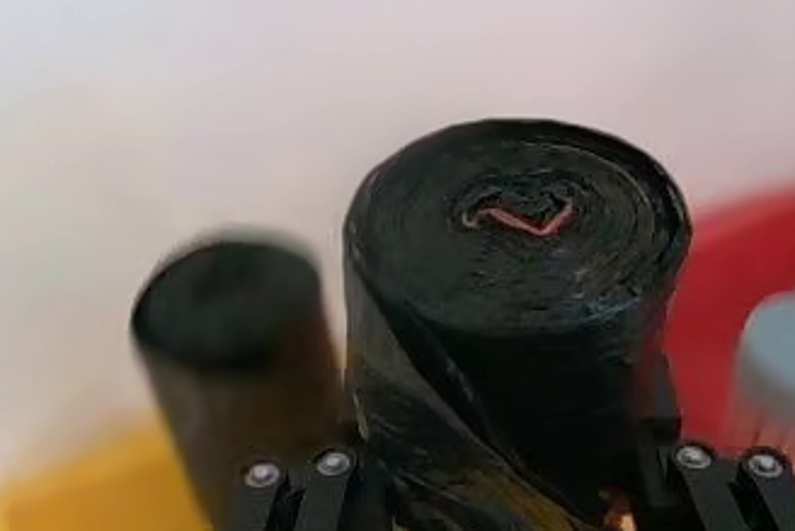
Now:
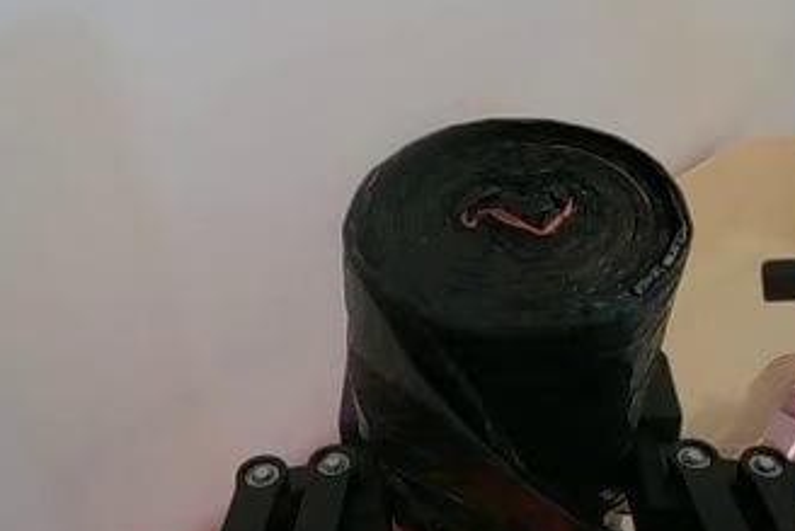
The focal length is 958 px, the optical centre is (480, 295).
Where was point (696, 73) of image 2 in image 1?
out of view
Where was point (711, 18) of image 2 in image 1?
out of view
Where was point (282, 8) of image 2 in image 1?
out of view
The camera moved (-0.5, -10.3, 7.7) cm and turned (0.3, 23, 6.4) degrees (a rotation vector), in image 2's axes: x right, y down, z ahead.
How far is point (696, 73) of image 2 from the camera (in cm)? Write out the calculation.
Same point in image 1: out of view, so can't triangulate
Estimated depth ≈ 53.4 cm
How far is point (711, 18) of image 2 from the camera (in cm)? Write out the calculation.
Same point in image 1: out of view, so can't triangulate
Estimated depth ≈ 51.6 cm
